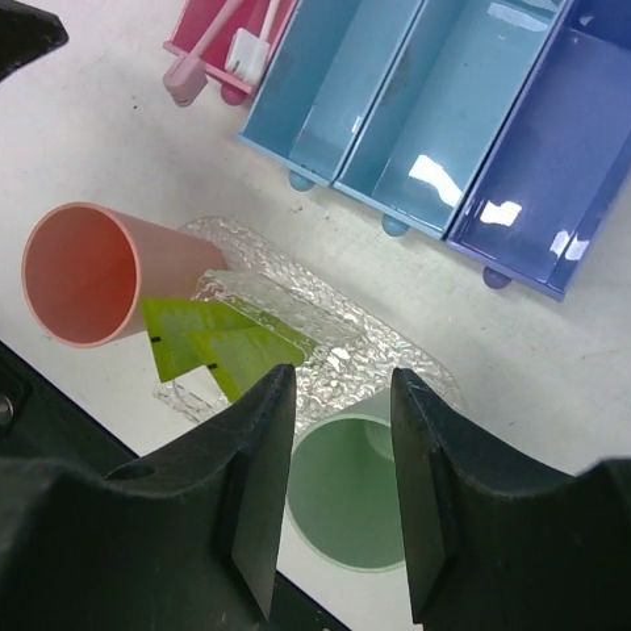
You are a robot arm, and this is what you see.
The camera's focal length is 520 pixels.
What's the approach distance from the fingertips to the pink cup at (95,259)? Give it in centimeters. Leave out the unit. 18.2
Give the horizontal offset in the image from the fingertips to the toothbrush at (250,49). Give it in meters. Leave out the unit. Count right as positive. -0.060
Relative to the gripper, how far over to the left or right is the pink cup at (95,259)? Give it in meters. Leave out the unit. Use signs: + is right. -0.178
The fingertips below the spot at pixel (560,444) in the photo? no
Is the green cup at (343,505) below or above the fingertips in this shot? below
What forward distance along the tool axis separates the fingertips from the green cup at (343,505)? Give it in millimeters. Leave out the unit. 33
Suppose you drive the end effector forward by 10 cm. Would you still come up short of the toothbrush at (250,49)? yes
